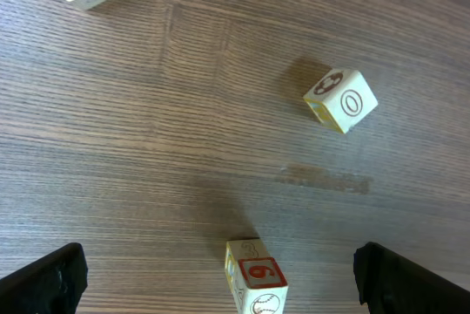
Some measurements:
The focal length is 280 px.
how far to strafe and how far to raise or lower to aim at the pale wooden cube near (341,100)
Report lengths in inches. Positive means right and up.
[+3, +1]
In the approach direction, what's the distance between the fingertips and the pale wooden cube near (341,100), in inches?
4
